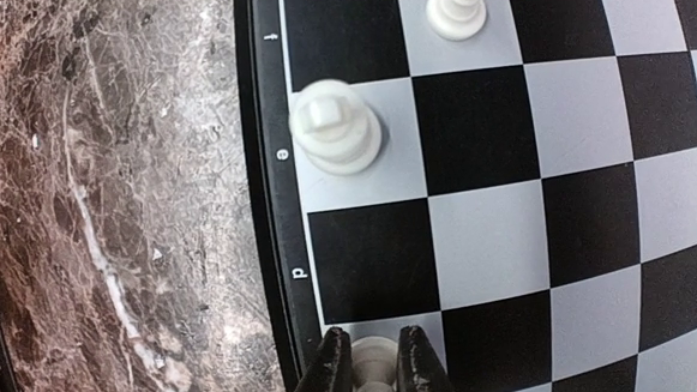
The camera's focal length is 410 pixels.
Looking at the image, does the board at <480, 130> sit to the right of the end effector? Yes.
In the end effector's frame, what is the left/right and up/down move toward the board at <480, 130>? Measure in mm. 28 right; 43 up
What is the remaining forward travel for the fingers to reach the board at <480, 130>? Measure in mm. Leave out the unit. 34
